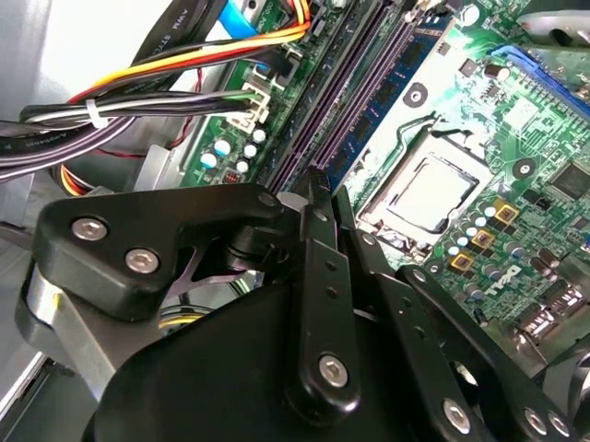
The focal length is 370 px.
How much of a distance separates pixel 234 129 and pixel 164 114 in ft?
0.175

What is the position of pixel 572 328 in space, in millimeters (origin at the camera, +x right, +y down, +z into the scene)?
(173, 69, 224)

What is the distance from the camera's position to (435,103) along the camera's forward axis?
17.4cm

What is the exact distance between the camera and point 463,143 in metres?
0.183

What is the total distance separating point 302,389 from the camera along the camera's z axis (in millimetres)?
61

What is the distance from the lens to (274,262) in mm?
113

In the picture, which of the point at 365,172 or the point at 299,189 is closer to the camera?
the point at 299,189

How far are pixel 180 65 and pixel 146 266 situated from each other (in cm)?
7.3

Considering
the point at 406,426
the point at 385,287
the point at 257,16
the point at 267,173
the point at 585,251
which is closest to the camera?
the point at 406,426

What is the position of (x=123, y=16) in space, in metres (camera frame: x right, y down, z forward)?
(-0.080, -0.095, 0.170)

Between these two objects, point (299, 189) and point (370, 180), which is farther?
point (370, 180)

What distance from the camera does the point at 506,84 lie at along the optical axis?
0.562 feet

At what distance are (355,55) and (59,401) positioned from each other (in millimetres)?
233

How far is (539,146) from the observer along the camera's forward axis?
0.187 m

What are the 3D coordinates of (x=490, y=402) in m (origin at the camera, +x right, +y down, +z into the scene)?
(0.048, 0.045, 0.088)

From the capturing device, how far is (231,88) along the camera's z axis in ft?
0.550

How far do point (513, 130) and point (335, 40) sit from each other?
0.337ft

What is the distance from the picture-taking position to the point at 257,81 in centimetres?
15.3

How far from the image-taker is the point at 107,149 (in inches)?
7.72

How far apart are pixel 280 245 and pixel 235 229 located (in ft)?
0.048

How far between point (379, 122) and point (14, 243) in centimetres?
14.8

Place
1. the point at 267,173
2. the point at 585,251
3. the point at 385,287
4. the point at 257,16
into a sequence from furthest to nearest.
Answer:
1. the point at 585,251
2. the point at 267,173
3. the point at 257,16
4. the point at 385,287

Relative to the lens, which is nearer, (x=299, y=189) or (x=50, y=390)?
(x=299, y=189)
